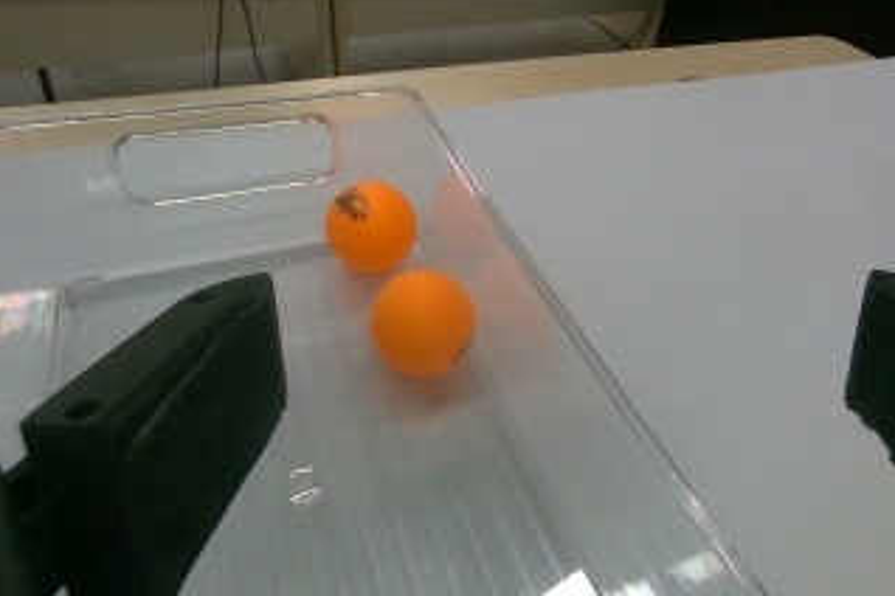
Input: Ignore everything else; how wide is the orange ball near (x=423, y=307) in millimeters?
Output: 38
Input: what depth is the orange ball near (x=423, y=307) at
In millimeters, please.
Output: 220
